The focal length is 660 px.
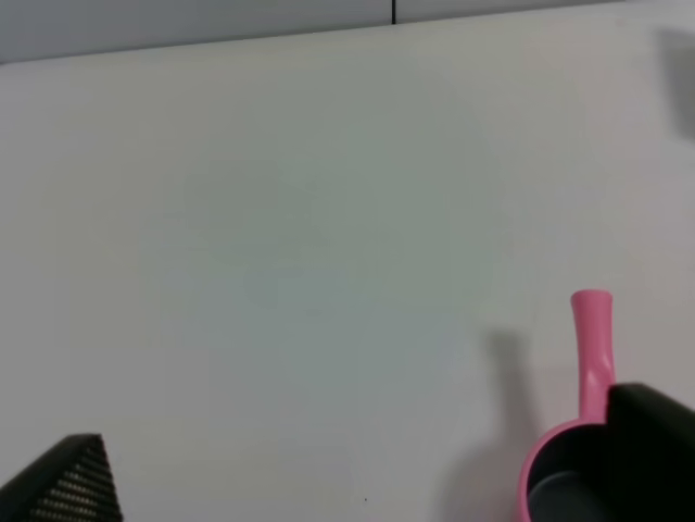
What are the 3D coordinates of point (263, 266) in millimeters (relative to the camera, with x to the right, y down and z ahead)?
(-66, 1, 478)

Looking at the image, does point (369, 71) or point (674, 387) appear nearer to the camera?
point (674, 387)

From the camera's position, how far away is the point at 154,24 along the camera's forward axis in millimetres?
657

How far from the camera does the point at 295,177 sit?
0.54 m

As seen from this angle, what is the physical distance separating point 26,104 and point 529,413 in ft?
1.70

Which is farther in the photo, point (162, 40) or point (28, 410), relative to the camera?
point (162, 40)

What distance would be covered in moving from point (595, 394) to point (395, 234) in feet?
0.64

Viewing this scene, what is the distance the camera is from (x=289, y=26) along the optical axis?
66.9cm

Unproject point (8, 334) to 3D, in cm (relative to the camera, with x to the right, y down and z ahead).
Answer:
(-23.3, 4.7, 44.8)

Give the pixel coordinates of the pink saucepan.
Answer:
[580,424]

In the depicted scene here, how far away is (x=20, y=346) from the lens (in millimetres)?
441

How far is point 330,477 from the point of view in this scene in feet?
1.23

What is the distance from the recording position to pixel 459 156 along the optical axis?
1.778ft

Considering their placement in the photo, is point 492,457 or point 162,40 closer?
point 492,457

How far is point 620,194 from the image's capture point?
50.0cm

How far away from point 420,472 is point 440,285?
0.442ft

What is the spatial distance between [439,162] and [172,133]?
0.23 meters

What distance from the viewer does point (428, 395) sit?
406 millimetres
